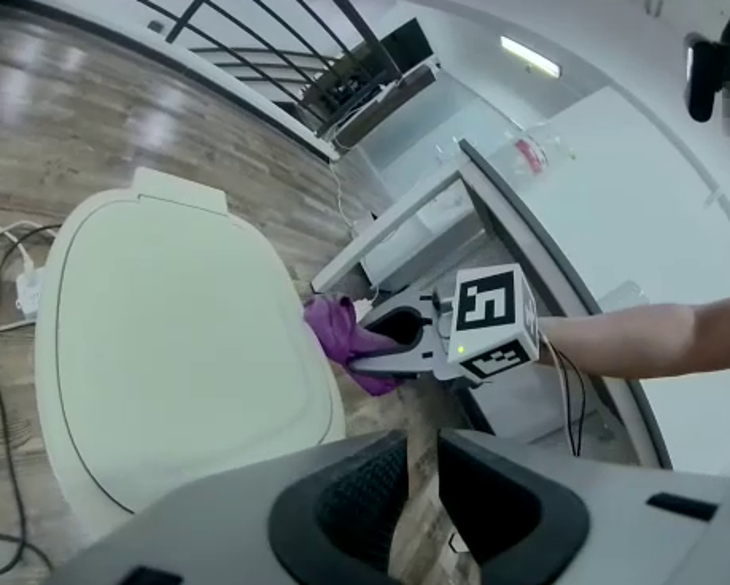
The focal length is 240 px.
In this photo, of pixel (422, 278) and pixel (355, 372), the one closer to the camera is pixel (355, 372).
From the lens, pixel (425, 162) is about 364.9 cm away.
Pixel (247, 336) has a depth from the camera of 17.3 cm.
From the look of it, pixel (528, 428) is 100.6 cm from the camera.
